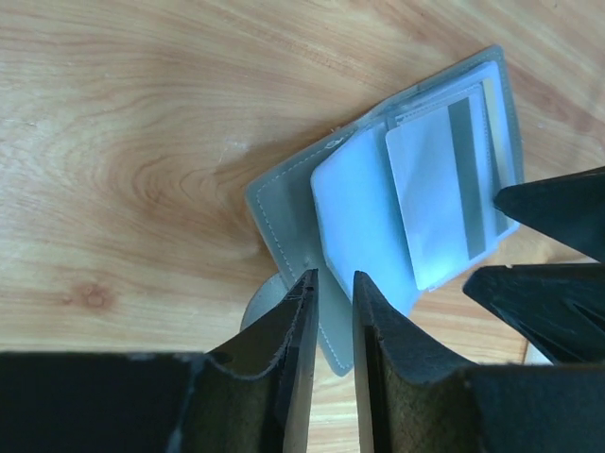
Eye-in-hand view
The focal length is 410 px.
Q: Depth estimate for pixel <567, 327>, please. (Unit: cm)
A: About 14.1cm
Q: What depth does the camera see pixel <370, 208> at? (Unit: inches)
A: About 6.9in
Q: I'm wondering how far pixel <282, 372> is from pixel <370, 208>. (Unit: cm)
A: About 12.2cm
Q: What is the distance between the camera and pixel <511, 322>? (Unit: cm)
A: About 15.4cm
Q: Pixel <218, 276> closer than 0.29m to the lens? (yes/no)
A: Yes
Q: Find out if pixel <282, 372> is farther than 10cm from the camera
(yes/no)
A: No
